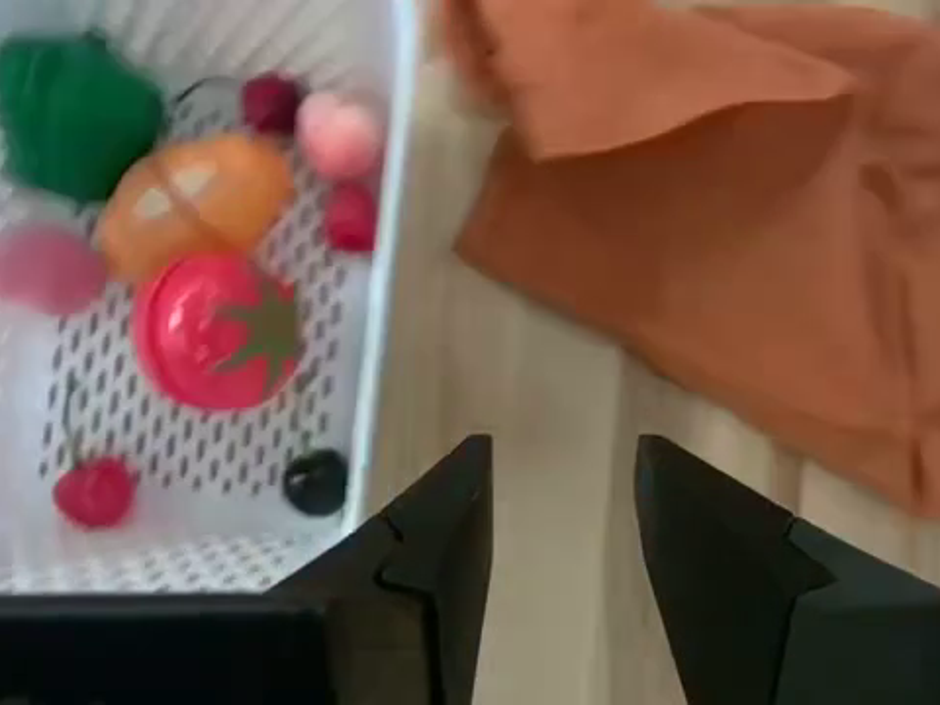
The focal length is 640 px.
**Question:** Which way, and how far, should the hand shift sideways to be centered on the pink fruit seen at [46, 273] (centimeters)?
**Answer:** Left: 17.1 cm.

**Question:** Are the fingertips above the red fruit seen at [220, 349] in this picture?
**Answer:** No.

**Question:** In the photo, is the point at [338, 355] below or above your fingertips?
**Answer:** Above.

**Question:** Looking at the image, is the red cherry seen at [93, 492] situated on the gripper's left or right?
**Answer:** Left.

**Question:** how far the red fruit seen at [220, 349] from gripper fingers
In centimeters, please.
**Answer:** Approximately 13.9 cm.

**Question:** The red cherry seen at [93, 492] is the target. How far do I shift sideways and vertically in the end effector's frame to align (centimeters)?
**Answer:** Left: 16.2 cm; down: 6.6 cm.

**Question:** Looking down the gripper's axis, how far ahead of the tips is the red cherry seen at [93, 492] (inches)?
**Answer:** Approximately 3.8 in.

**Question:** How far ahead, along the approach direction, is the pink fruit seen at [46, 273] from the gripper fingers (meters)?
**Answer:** Approximately 0.114 m.

